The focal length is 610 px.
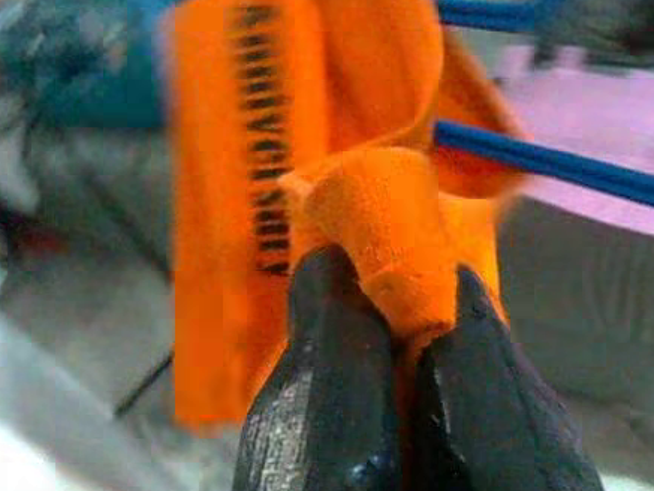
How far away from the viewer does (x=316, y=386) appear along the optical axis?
0.202ft

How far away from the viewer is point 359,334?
0.216 feet

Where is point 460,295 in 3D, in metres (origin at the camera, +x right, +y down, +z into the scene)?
(0.016, 0.006, 0.071)

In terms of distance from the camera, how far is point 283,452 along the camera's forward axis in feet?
0.191

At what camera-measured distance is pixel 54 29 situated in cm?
107.6

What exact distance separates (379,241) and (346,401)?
19 mm

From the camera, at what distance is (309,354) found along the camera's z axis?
0.065 metres

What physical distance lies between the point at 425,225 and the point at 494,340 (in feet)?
0.050

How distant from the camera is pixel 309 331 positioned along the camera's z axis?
0.067 metres

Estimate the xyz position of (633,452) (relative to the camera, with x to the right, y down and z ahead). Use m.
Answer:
(0.456, 0.308, 0.877)

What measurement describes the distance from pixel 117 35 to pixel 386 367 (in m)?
1.048

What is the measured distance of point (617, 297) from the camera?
2.249ft

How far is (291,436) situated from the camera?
0.193 ft

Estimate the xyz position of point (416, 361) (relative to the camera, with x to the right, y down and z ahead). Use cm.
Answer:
(1.0, 1.3, 6.8)

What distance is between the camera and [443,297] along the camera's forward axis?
68 mm
